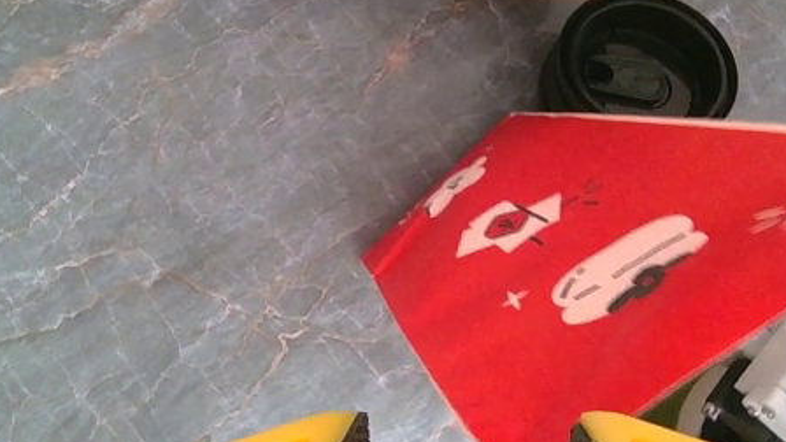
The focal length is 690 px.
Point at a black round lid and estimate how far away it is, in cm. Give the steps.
Pixel: (637, 57)
Edges: (552, 49), (734, 56)
Span in pixels = √((734 − 552)² + (56 − 49)²) = 182 px
Real span ≈ 9.5 cm
Distance from the camera = focal length × real span ÷ span in pixels = 690 × 9.5 ÷ 182 = 36.0 cm
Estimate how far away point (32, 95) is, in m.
0.300
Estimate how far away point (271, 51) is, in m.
0.335
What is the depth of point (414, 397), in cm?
35.3
